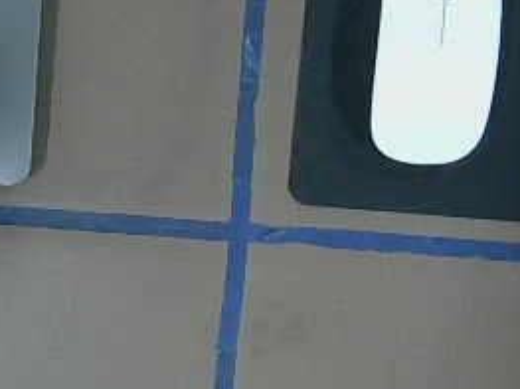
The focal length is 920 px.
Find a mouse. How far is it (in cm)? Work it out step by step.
Position in the image: (437, 48)
Opposite edges: (378, 41), (496, 53)
Span in pixels = sqrt((496 - 378)^2 + (53 - 41)^2) = 119 px
Real span ≈ 5.7 cm
Depth = focal length * real span / span in pixels = 920 * 5.7 / 119 = 44.1 cm
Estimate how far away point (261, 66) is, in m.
0.459
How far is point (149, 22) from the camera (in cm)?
45.5
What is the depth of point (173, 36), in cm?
45.6
